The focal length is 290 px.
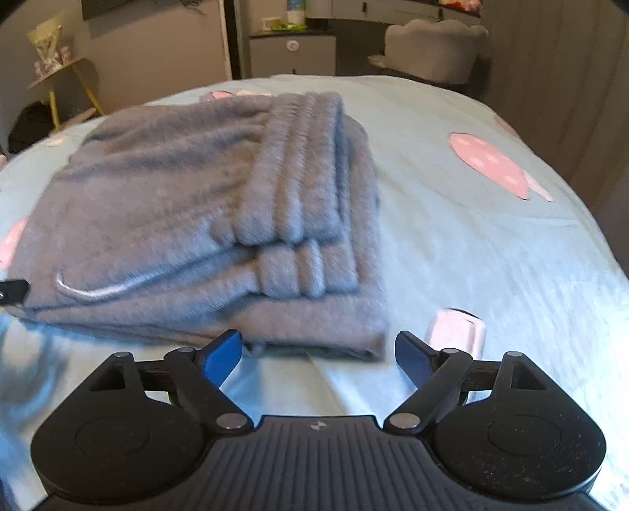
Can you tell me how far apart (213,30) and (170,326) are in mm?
1863

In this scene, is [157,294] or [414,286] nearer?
[157,294]

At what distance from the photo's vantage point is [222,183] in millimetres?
167

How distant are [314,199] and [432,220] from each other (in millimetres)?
128

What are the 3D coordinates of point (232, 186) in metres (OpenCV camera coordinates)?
(-0.052, -0.049, 0.166)

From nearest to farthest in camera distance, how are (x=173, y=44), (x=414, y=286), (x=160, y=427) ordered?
(x=160, y=427)
(x=414, y=286)
(x=173, y=44)

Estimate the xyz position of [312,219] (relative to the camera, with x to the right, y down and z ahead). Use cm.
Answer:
(-0.4, -2.5, 14.9)

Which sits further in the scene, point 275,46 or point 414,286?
point 275,46

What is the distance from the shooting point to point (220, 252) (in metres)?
0.15

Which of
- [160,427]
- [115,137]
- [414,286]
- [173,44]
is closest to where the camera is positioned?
[160,427]

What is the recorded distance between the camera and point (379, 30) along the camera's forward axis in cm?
107.0

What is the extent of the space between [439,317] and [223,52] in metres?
1.68

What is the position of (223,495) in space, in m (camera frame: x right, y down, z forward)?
(-0.016, 0.038, 0.036)

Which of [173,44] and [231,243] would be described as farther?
[173,44]

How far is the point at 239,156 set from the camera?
0.628ft

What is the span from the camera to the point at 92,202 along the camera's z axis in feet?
0.59

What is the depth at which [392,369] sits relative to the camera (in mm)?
160

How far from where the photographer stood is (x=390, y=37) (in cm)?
96.3

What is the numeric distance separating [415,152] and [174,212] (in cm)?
26.0

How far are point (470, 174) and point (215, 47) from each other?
1775mm

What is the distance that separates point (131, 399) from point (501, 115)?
1547 mm

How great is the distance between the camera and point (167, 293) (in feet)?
0.48

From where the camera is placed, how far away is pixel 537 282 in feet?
0.63
